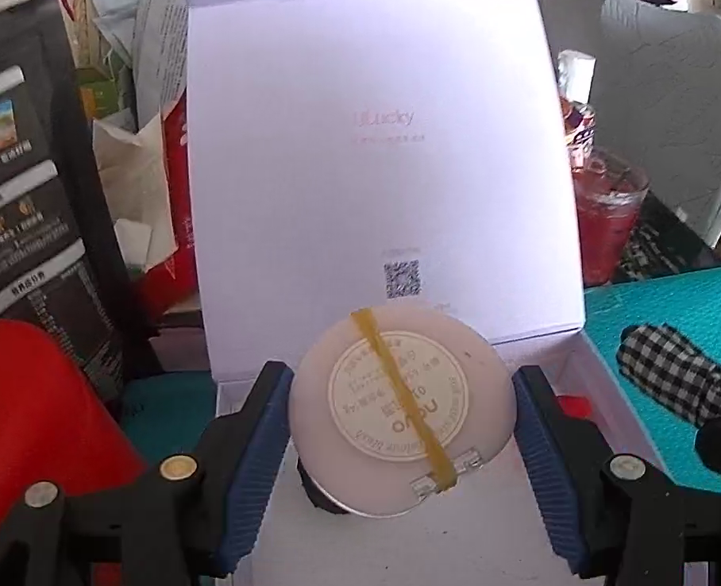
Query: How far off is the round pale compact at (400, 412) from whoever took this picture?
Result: 11.0 cm.
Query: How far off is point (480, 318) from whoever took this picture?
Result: 26.9 cm.
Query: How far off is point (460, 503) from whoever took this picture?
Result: 25.5 cm.
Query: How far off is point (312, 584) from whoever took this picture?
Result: 22.4 cm.
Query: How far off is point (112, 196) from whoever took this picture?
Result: 29.1 cm.
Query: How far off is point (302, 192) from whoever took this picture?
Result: 25.5 cm.
